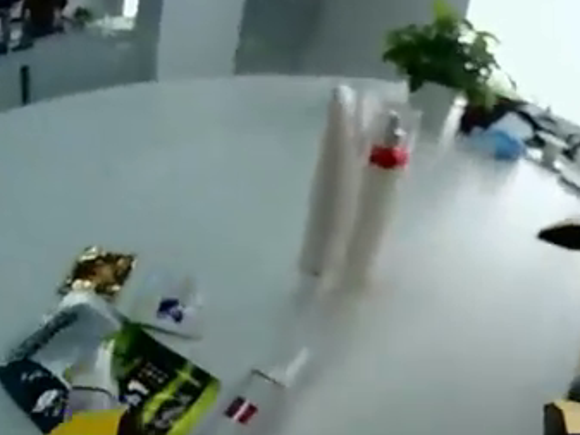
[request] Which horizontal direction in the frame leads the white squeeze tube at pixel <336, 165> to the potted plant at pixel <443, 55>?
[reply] right
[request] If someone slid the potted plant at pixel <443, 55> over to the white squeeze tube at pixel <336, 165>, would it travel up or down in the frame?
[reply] down
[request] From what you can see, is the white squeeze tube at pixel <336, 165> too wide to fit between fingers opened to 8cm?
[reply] no
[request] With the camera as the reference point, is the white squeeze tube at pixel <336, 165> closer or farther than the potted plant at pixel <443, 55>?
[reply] closer
